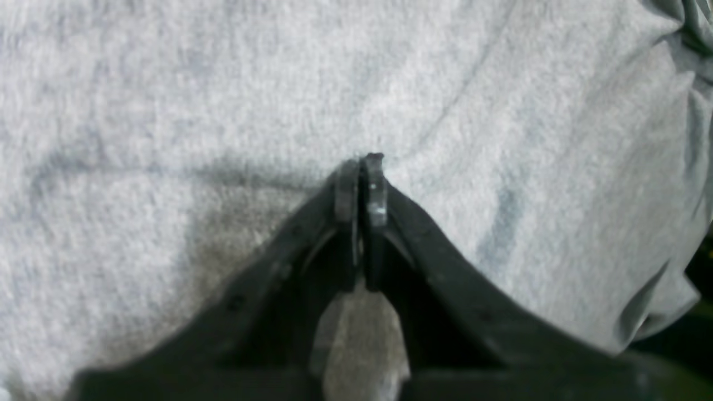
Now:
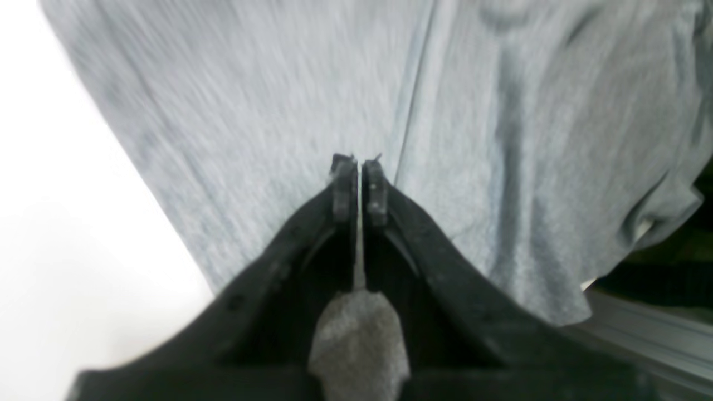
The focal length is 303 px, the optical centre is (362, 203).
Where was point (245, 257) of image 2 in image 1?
hidden
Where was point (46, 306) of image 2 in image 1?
out of view
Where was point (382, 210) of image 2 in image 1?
on the gripper
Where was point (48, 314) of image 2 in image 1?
out of view
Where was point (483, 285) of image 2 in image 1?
on the gripper
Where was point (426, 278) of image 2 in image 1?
on the gripper
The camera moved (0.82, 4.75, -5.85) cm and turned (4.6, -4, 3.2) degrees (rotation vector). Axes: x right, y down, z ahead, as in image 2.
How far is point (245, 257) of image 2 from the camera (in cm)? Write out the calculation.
In image 1: hidden, so can't triangulate
Depth by eye ≈ 17.1 cm
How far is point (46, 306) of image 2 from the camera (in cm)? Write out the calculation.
In image 1: out of view, so can't triangulate
Depth by eye ≈ 14.6 cm
